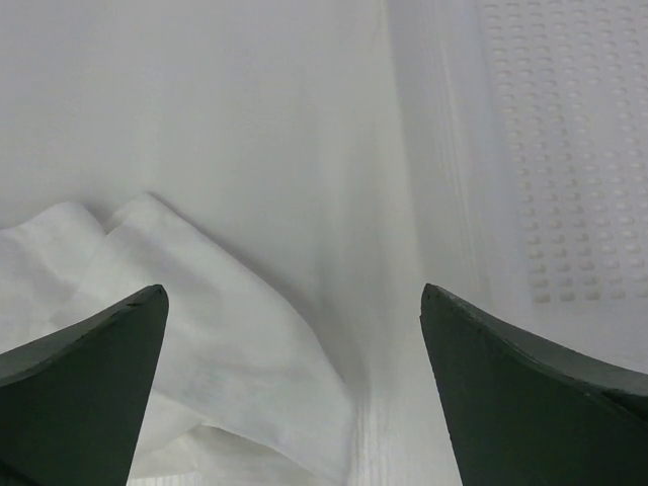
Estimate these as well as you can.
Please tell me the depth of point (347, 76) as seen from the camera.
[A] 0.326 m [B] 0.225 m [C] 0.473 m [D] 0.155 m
A

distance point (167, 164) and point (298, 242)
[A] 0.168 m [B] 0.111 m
B

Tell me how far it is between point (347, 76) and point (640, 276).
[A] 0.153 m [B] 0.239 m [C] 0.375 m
B

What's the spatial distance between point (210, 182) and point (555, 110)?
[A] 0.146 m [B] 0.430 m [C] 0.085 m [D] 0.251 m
D

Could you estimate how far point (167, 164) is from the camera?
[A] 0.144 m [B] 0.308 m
B

